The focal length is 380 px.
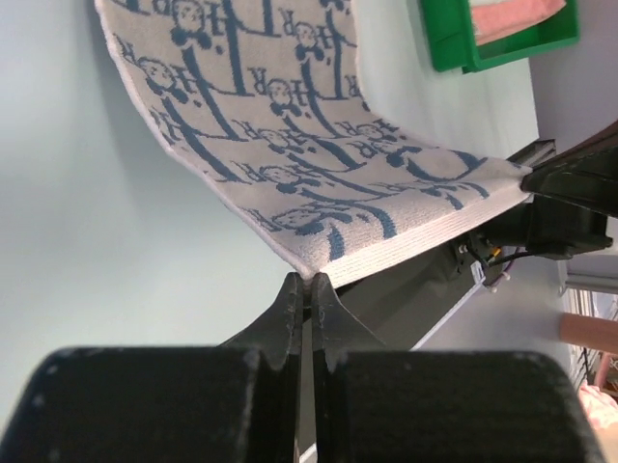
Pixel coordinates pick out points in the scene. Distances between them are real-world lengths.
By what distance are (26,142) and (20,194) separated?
0.104 feet

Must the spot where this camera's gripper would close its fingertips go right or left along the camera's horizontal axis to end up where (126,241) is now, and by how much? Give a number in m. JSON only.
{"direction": "left", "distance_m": 0.128}

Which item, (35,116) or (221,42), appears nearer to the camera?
(35,116)

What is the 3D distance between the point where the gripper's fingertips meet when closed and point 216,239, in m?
0.170

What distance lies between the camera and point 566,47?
0.658m

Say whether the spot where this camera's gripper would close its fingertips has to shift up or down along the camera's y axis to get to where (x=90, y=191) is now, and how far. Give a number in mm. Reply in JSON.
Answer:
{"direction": "up", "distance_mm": 45}

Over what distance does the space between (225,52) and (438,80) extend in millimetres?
315

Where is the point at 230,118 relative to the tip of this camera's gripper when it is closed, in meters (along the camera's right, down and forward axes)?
(-0.058, -0.103, 0.126)

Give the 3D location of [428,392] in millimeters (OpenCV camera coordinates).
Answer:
(10, 13, 31)

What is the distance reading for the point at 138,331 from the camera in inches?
10.49

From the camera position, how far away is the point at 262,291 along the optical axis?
331mm

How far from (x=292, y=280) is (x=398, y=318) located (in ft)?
1.132

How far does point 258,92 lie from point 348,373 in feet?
0.976

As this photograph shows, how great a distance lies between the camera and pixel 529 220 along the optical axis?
1.622ft

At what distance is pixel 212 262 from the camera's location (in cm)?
30.1

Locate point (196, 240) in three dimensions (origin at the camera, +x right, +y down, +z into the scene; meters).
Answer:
(-0.090, 0.006, 0.292)

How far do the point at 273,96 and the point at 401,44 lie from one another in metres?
0.224

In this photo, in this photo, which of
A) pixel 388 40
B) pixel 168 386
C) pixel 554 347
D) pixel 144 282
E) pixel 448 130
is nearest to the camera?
pixel 168 386

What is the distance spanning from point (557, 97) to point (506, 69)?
174 mm

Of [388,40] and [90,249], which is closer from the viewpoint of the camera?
[90,249]

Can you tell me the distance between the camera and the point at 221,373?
0.104ft

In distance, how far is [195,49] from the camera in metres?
0.272

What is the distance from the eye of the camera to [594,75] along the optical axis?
64.9cm

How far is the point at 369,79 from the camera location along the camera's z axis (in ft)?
1.331

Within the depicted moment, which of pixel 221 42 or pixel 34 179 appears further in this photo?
pixel 221 42

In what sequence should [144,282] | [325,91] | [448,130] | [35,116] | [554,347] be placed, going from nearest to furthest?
1. [35,116]
2. [144,282]
3. [325,91]
4. [448,130]
5. [554,347]

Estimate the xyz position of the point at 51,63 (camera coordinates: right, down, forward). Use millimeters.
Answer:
(-161, -106, 229)
